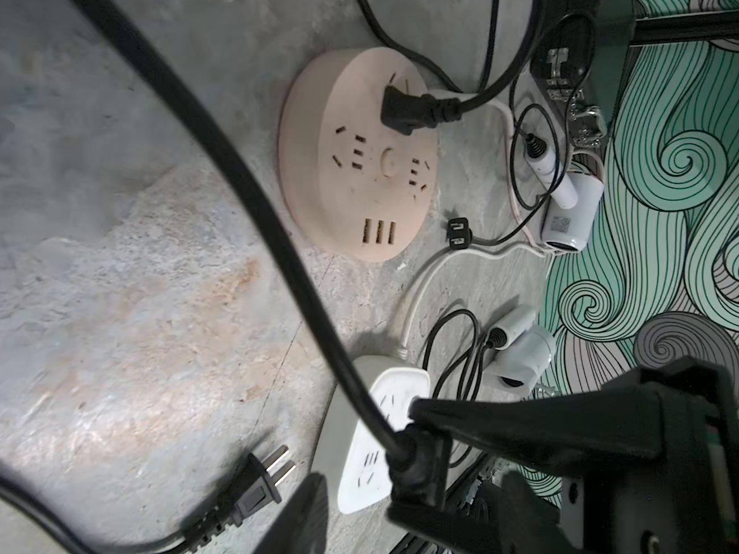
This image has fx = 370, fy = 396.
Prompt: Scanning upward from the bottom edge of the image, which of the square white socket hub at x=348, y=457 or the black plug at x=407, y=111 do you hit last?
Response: the black plug

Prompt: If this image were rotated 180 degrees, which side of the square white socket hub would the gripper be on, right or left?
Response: left

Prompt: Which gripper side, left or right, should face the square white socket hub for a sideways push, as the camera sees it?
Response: left

